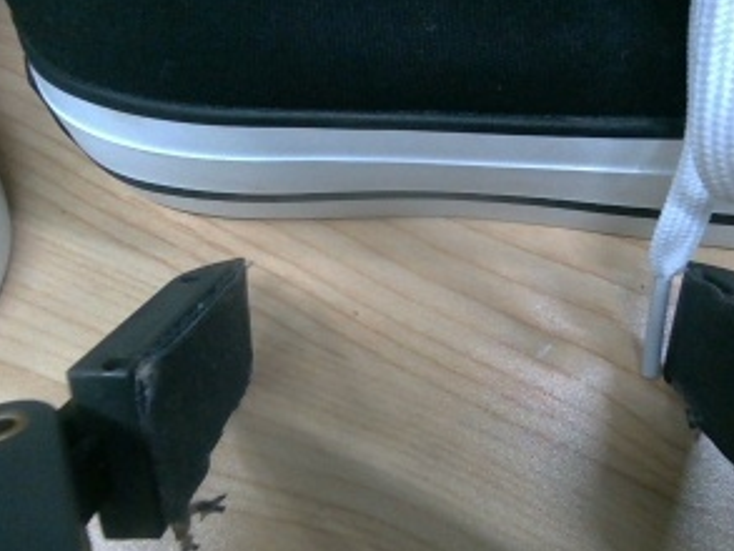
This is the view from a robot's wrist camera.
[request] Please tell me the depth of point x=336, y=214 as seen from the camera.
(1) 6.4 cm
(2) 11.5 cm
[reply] 2
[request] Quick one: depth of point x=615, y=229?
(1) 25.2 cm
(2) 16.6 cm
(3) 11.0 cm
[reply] 3
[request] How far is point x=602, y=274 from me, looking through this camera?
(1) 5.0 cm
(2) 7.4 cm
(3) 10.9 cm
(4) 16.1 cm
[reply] 3
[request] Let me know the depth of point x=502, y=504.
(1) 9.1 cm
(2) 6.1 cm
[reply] 1
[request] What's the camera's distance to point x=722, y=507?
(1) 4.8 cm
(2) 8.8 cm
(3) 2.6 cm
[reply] 2
